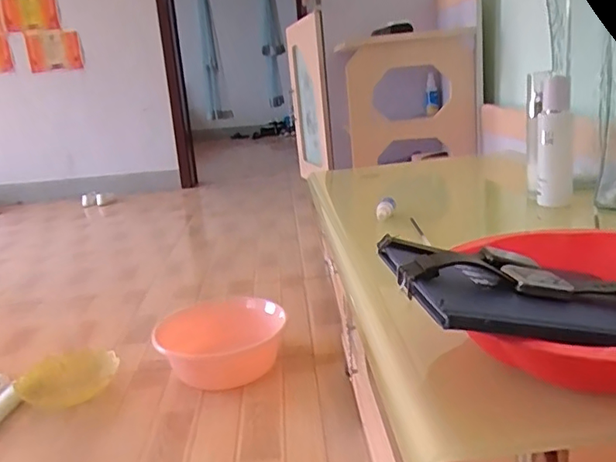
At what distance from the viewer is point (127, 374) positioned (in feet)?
5.04

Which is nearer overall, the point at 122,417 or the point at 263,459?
the point at 263,459

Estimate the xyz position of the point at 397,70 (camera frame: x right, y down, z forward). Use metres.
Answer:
(0.187, -0.334, 1.146)

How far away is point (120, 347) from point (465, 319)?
1772 mm

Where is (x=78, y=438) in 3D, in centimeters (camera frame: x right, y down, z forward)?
(-53.8, 48.6, 129.4)

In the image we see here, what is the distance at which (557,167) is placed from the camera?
0.68 metres

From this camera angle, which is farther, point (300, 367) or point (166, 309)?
point (166, 309)

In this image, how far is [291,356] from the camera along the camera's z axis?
5.013 ft

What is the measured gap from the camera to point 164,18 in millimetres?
2538

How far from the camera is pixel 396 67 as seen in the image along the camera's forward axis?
1.14m

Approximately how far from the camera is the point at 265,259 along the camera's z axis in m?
2.26

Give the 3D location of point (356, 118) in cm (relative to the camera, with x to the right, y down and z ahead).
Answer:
(10.8, -25.3, 123.8)

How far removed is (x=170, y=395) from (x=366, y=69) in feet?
3.03

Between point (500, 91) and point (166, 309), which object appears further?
point (166, 309)

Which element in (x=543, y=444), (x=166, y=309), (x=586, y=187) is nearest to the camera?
(x=543, y=444)

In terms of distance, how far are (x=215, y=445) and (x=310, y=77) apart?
0.95 meters

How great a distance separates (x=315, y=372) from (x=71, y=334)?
2.998 feet

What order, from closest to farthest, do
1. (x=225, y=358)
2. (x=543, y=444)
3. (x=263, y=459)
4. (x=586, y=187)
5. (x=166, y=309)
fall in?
1. (x=543, y=444)
2. (x=586, y=187)
3. (x=263, y=459)
4. (x=225, y=358)
5. (x=166, y=309)

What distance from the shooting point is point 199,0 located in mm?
2722

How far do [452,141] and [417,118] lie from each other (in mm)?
118

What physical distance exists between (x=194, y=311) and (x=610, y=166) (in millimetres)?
1238

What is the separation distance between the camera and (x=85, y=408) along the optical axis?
1.43 m

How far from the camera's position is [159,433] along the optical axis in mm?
1253
